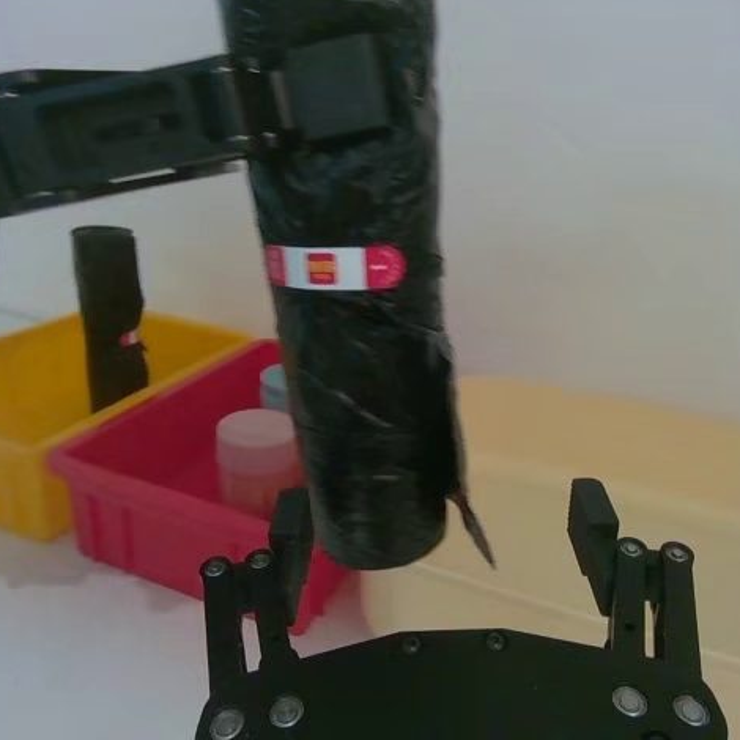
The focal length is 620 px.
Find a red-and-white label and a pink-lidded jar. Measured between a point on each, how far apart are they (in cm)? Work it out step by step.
Red-and-white label: pixel (342, 268), depth: about 14.1 cm
Pink-lidded jar: pixel (259, 449), depth: about 36.7 cm
Gap across the image: about 10.4 cm
Depth gap = 36.7 - 14.1 = 22.6 cm
Total distance = sqrt(gap across the image^2 + depth gap^2) = sqrt(10.4^2 + 22.6^2) = 24.9 cm
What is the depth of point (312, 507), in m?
0.171
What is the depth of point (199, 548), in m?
0.339
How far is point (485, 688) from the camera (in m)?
0.103
